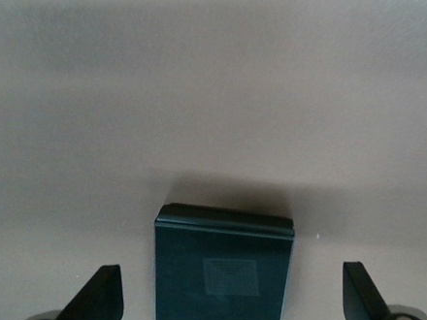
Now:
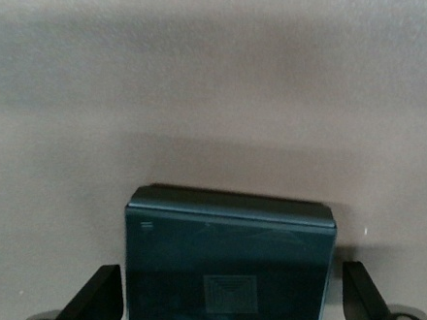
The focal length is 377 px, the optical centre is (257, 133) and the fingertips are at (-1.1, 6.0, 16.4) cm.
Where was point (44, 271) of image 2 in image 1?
[93, 261]
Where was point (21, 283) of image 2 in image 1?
[77, 269]
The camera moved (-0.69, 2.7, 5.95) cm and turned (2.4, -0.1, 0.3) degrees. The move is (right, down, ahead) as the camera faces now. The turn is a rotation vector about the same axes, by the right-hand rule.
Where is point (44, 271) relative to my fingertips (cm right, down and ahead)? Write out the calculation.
In image 1: (93, 261)
Lens distortion: small
Corrected for the turn = (93, 261) rotated by (-2.4, 0.1, -0.3) degrees = (92, 280)
Shift in x = 92 - 44 = 48 px
Pixels from centre = 92 - 257 = -165 px
Depth = (focal length × move right - pixels from centre × move ahead) / shift = (377 × (-0.69) - (-165) × 5.95) / 48 = (-260.13 - (-981.75)) / 48 = 721.62 / 48 = 15.0 cm
Right of the camera ≈ -8.6 cm
Down from the camera ≈ 5.6 cm
Offset = (right, down, depth) - fingertips = (-8.6, 5.6, 15.0) - (-1.1, 6.0, 16.4) = (-7.5, -0.4, -1.4) cm
Is that point where the fingertips would close? no
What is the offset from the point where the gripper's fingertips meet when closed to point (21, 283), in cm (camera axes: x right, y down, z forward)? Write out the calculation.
In image 1: (77, 269)
Lens distortion: small
Corrected for the turn = (77, 269) rotated by (-2.4, 0.1, -0.3) degrees = (76, 288)
Shift in x = 76 - 21 = 55 px
Pixels from centre = 76 - 257 = -181 px
Depth = (focal length × move right - pixels from centre × move ahead) / shift = (377 × (-0.69) - (-181) × 5.95) / 55 = (-260.13 - (-1076.95)) / 55 = 816.82 / 55 = 14.9 cm
Right of the camera = (x - centre x) × depth / focal length = (21 - 257) × 14.9 / 377 = -9.3 cm
Down from the camera = (y - centre y) × depth / focal length = (283 - 133) × 14.9 / 377 = 5.9 cm
Offset = (right, down, depth) - fingertips = (-9.3, 5.9, 14.9) - (-1.1, 6.0, 16.4) = (-8.2, -0.1, -1.5) cm
Is that point where the fingertips would close? no
